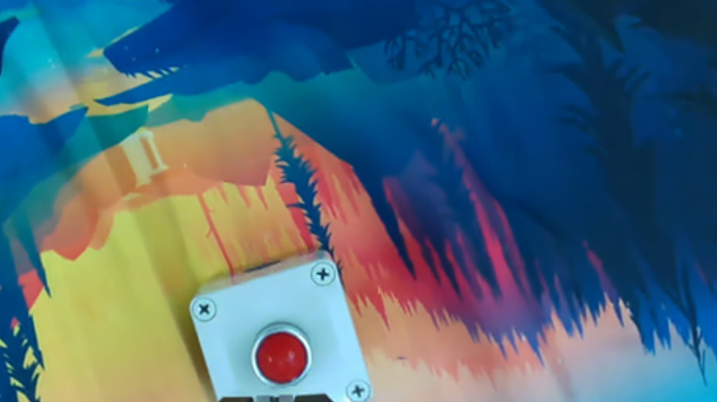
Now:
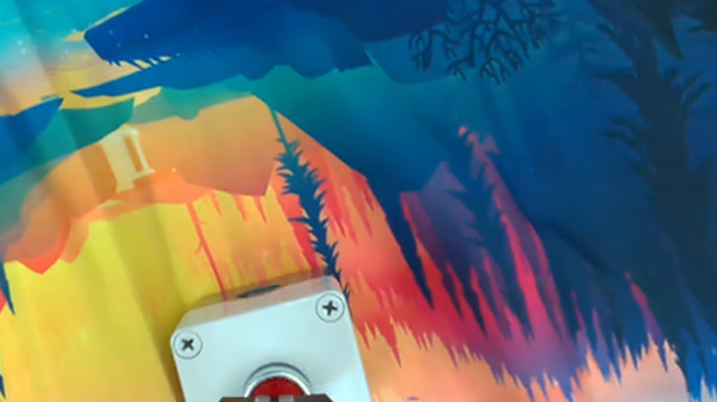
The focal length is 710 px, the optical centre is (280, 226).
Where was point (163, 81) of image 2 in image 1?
[173, 89]
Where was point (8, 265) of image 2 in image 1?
[44, 254]
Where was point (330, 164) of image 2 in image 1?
[320, 156]
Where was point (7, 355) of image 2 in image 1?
[45, 332]
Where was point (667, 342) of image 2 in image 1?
[622, 300]
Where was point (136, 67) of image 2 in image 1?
[149, 77]
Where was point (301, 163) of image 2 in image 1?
[296, 155]
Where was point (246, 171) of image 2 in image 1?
[248, 164]
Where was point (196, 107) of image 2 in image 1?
[202, 111]
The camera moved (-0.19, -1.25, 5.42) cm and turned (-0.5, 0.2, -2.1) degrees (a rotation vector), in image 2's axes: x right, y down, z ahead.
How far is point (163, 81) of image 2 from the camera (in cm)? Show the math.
Match in image 1: (173, 89)
Lens distortion: small
Without the rotation = (173, 89) rotated by (0.5, -0.2, 2.1) degrees = (175, 79)
Disparity in x = 175 - 163 = 12 px
Pixels from centre = 175 - 280 = -105 px
Depth = (focal length * move right - pixels from centre * move ahead) / disparity = (710 * (-0.19) - (-105) * 5.42) / 12 = (-134.9 - (-569.1)) / 12 = 434.2 / 12 = 36.2 cm
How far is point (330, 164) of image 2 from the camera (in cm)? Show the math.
Match in image 1: (320, 156)
Lens distortion: small
Without the rotation = (320, 156) rotated by (0.5, -0.2, 2.1) degrees = (320, 151)
Disparity in y = 151 - 164 = -13 px
Pixels from centre = 151 - 226 = -75 px
Depth = (focal length * move down - pixels from centre * move ahead) / disparity = (710 * (-1.25) - (-75) * 5.42) / (-13) = (-887.5 - (-406.5)) / (-13) = -481 / (-13) = 37.0 cm
